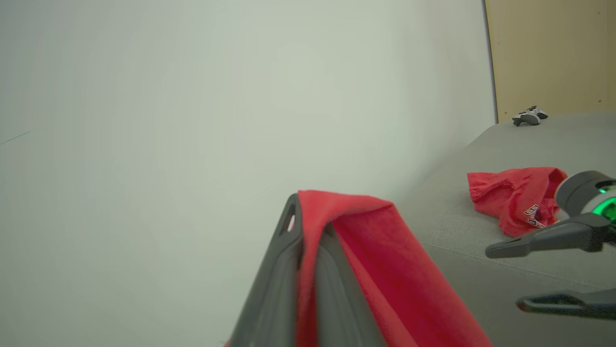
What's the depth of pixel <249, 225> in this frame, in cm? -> 72.7 cm
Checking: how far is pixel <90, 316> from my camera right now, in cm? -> 52.3 cm
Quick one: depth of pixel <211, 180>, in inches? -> 26.0 in
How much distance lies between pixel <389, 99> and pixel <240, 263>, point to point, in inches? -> 34.6 in
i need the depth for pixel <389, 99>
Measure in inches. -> 39.6 in
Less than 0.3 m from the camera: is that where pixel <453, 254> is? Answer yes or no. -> no
